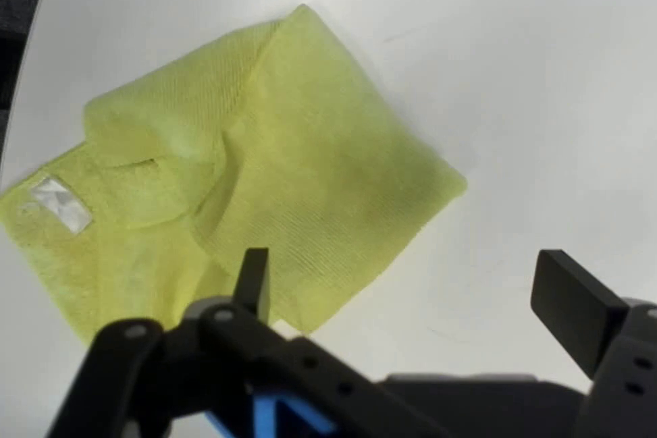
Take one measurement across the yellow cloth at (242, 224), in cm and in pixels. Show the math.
Actual size: about 15.4 cm
Endpoints: (119, 87), (327, 319)
Size in the image = sqrt((327 - 119)^2 + (319 - 87)^2) = 312 px
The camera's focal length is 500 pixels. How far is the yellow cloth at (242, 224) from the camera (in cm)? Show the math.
Distance = focal length * actual size / size in the image = 500 * 15.4 / 312 = 24.7 cm
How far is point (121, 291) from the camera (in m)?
0.300
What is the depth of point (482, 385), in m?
0.095
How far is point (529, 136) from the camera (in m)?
0.251
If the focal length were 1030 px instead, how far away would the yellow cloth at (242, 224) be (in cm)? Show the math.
Distance = focal length * actual size / size in the image = 1030 * 15.4 / 312 = 50.8 cm
